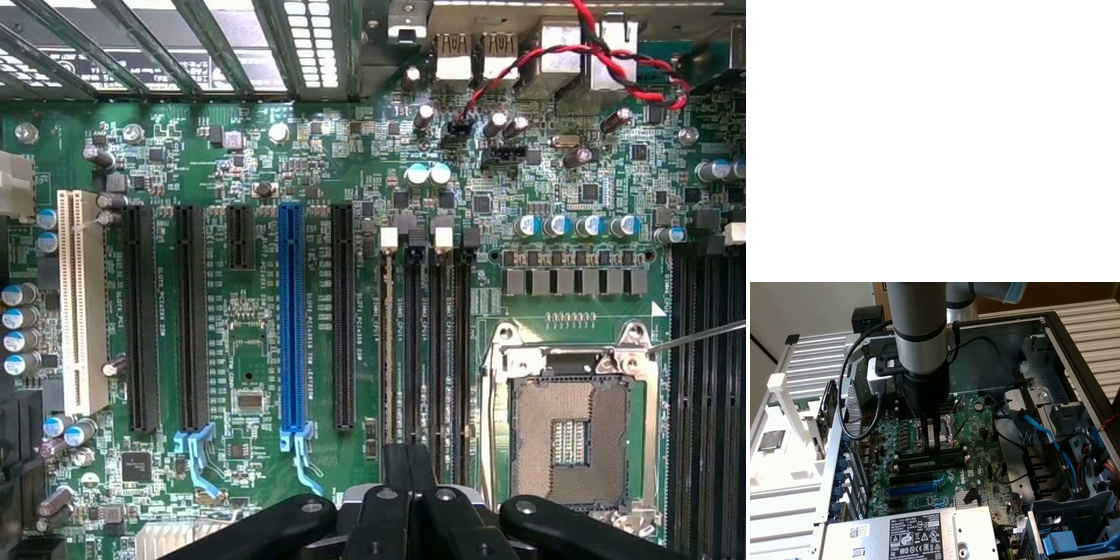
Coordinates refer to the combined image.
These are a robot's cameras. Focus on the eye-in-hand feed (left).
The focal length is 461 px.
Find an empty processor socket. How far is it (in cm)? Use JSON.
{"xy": [571, 436], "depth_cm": 19.6}
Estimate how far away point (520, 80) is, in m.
0.181
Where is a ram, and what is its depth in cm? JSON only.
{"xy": [389, 350], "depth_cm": 19.3}
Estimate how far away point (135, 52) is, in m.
0.159
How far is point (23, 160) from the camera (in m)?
0.180
